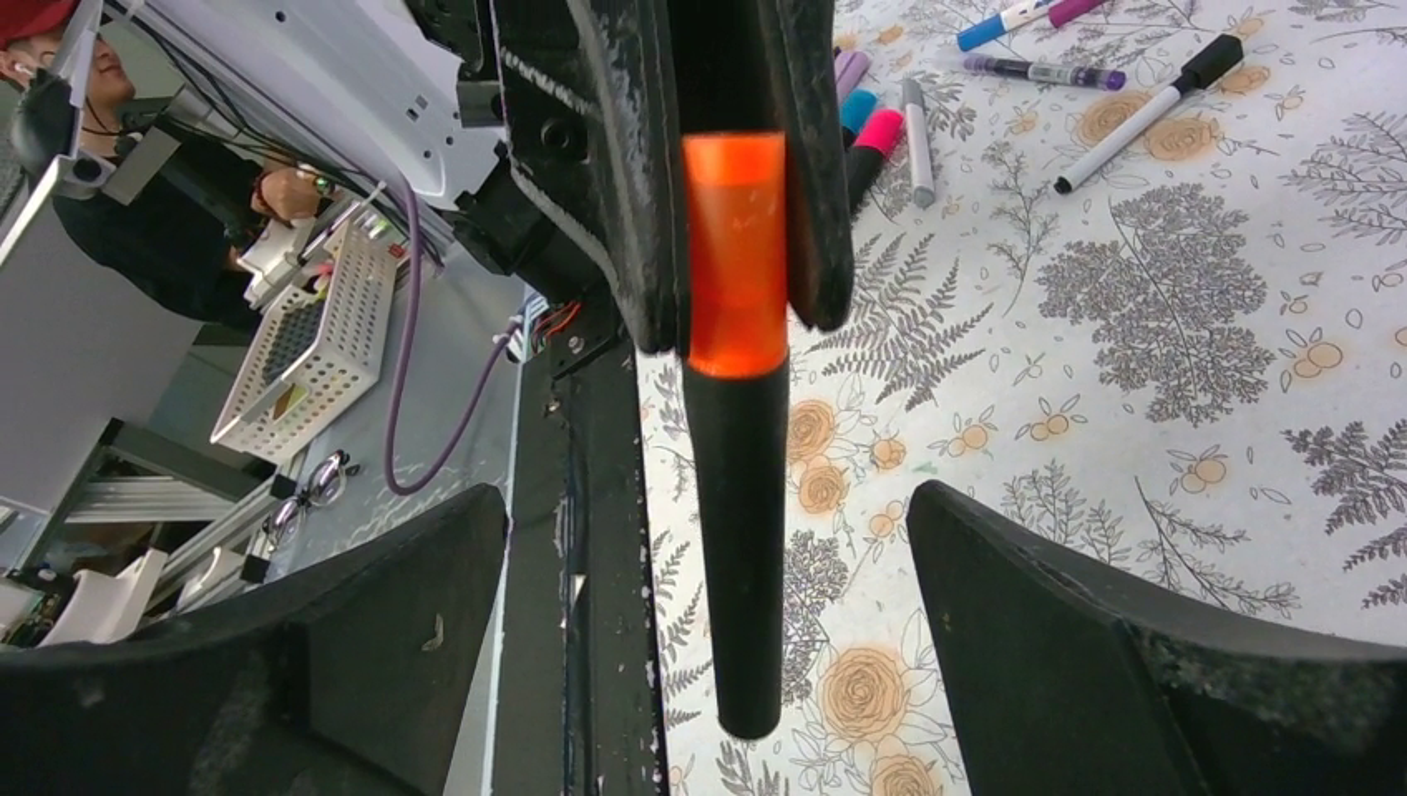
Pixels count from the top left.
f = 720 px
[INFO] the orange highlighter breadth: 15 millimeters
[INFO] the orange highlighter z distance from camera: 93 millimeters
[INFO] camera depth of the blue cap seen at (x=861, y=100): 513 millimeters
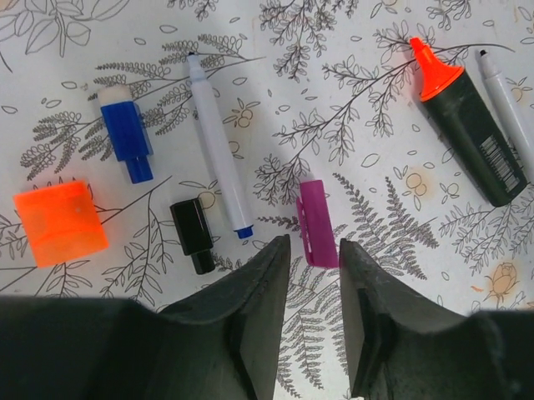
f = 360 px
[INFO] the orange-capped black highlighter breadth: 25 millimeters
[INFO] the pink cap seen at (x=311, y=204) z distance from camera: 168 millimeters
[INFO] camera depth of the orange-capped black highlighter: 174 millimeters
